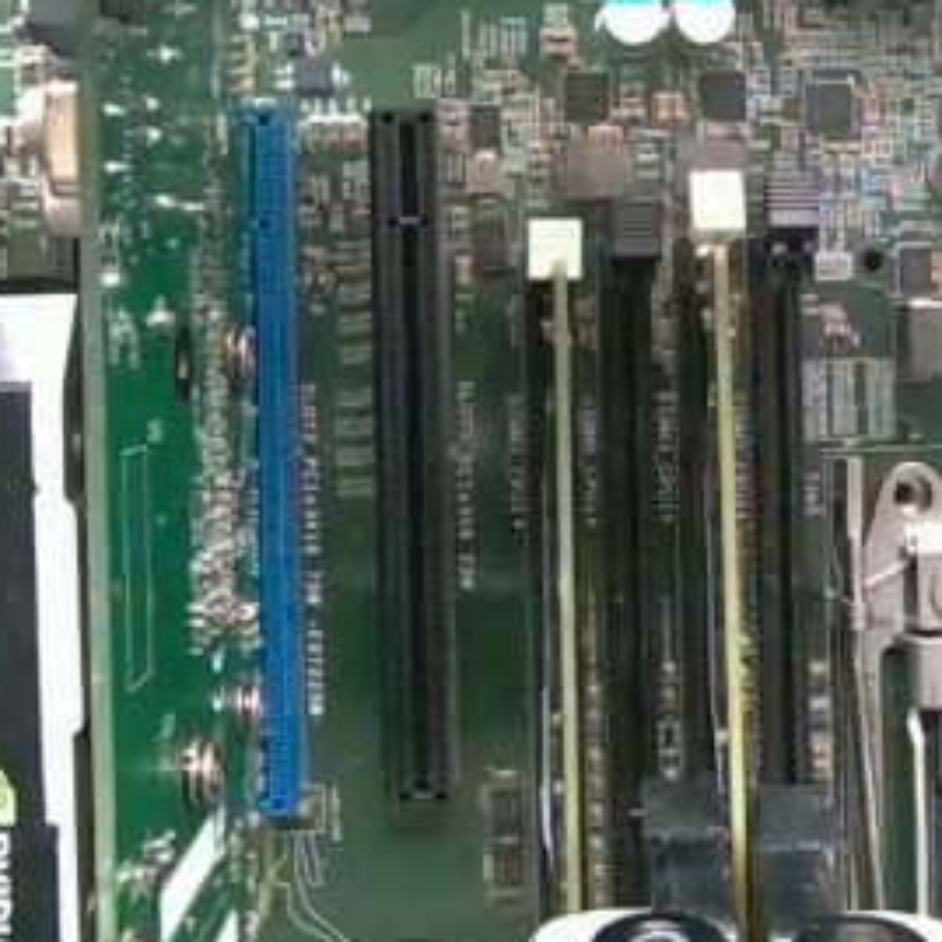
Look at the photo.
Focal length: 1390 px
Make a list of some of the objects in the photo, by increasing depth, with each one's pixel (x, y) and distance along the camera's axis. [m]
1. blue PCIe slot: [267, 141], 0.176 m
2. black PCIe slot: [414, 506], 0.183 m

